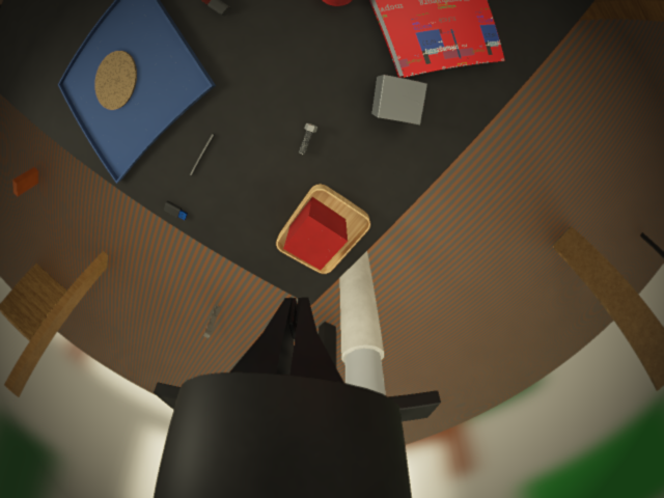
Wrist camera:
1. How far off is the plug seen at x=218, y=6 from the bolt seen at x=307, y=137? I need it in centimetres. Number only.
20.1
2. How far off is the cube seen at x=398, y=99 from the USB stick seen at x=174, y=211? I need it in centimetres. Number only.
33.4
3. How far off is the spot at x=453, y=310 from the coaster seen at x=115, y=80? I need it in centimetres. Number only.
207.9
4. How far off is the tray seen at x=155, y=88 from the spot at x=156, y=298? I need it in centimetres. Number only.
198.9
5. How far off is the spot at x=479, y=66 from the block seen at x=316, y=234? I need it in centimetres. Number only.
29.7
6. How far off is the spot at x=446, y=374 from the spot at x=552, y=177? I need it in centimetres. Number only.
208.5
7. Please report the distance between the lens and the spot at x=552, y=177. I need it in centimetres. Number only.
117.0
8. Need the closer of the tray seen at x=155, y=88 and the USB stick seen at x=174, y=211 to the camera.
tray
